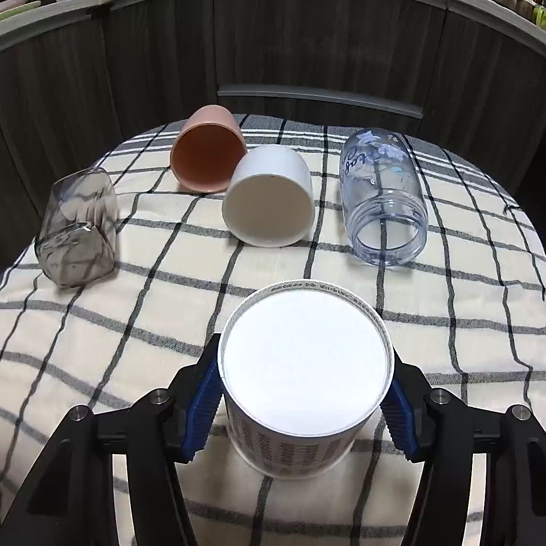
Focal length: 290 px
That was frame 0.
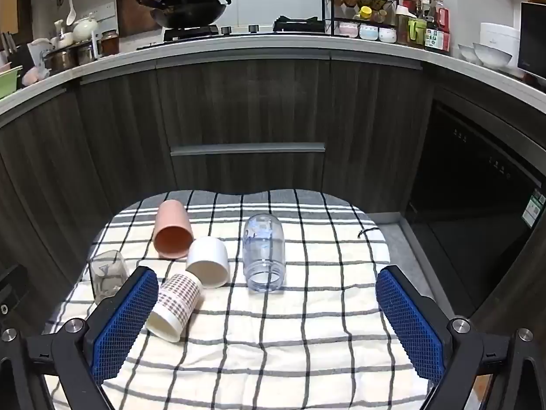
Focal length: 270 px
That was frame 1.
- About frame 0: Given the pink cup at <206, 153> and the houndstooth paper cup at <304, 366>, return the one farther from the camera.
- The pink cup lies farther out.
